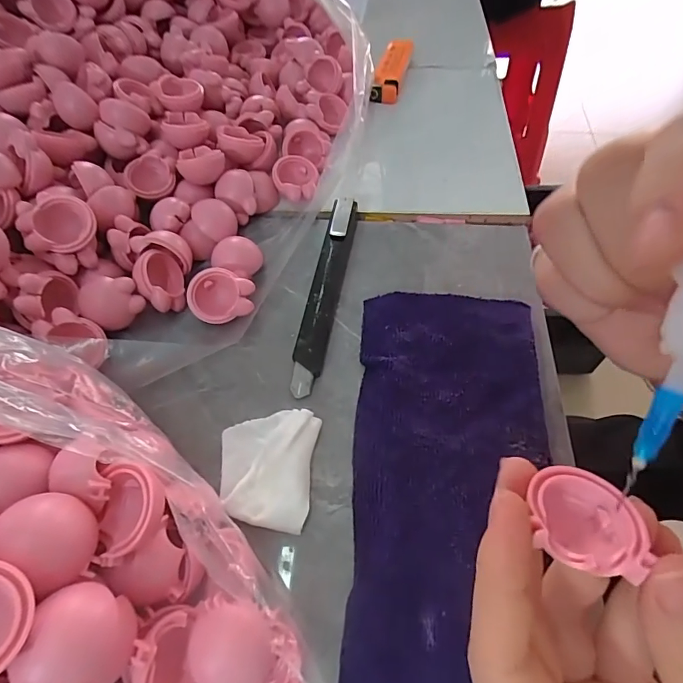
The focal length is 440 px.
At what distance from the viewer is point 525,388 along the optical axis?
206mm

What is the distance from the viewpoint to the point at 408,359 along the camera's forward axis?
21.8 centimetres

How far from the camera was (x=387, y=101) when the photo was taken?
350 mm

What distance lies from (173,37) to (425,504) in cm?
37.8

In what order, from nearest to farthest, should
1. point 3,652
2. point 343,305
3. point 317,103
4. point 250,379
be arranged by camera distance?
point 3,652, point 250,379, point 343,305, point 317,103

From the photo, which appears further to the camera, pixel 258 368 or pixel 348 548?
pixel 258 368

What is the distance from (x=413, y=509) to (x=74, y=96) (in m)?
0.303

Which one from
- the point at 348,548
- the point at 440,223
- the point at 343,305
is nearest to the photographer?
the point at 348,548

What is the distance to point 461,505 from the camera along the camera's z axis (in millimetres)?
177

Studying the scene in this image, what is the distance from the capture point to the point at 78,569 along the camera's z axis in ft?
0.442

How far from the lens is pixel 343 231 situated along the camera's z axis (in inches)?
10.28

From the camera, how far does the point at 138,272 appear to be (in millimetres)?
229

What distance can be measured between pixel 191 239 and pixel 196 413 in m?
0.107

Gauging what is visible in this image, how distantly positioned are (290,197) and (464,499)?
0.204 metres

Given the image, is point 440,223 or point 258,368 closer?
point 258,368

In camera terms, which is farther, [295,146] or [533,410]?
[295,146]

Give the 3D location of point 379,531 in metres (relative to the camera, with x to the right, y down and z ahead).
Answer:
(0.015, 0.075, 0.174)

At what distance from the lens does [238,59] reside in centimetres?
36.1

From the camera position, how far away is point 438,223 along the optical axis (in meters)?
0.281

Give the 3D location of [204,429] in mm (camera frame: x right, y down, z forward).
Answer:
(-65, 42, 208)

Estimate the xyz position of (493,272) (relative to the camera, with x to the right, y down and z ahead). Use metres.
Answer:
(0.088, -0.040, 0.255)

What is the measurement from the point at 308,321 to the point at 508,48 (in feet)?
4.174

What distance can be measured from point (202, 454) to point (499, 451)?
0.134 m
